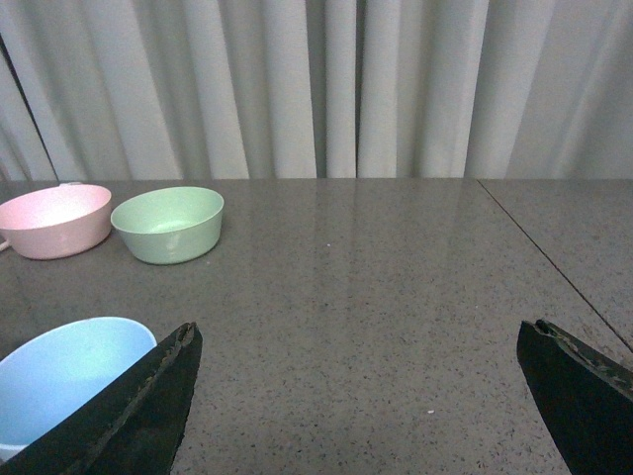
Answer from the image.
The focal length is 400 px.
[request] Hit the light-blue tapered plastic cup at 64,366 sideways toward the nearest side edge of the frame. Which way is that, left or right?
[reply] Left.
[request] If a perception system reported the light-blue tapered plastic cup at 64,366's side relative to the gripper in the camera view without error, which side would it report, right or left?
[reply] Left.
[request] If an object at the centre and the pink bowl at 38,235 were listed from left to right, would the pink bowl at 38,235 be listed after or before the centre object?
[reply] Before.
